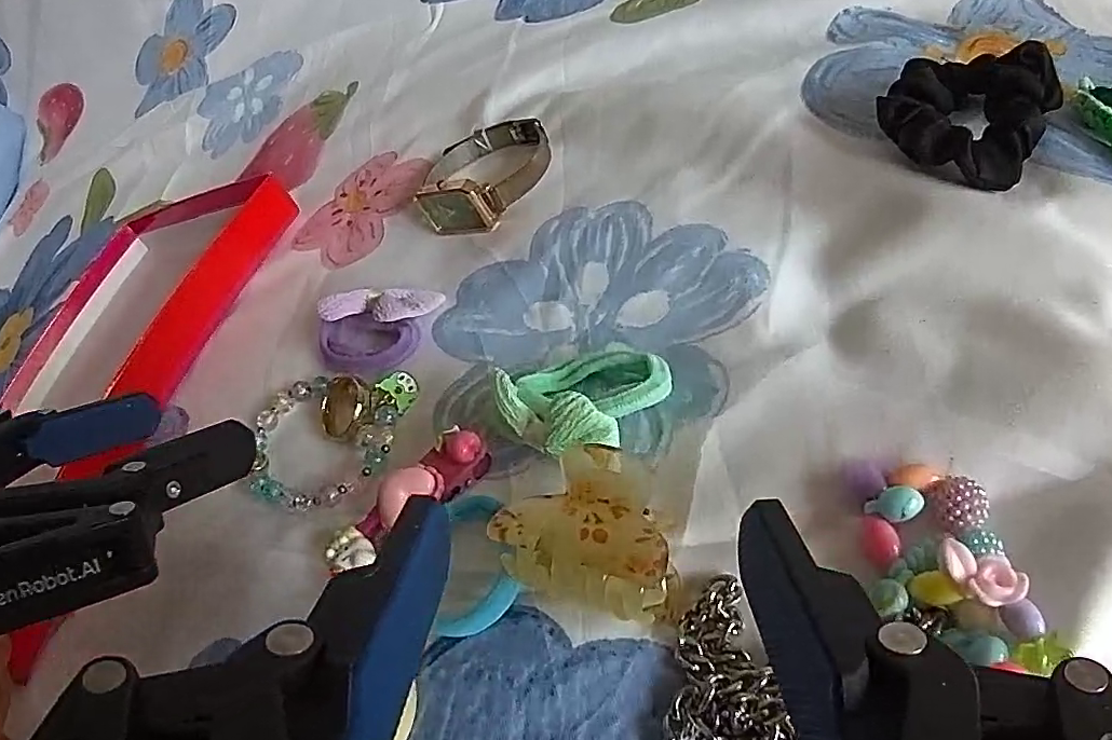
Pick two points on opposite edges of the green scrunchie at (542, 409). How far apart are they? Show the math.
True size ~ 4.7 cm
Edges: (501, 417), (671, 389)
Size in the image = sqrt((671 - 501)**2 + (417 - 389)**2) = 172 px
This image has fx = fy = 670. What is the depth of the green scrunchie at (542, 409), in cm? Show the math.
Depth = focal length * true size / size in the image = 670 * 4.7 / 172 = 18.3 cm
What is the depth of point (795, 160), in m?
0.222
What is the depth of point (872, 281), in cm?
18.7
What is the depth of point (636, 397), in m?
0.174
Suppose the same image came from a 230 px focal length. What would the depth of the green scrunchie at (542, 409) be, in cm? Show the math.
Depth = focal length * true size / size in the image = 230 * 4.7 / 172 = 6.3 cm
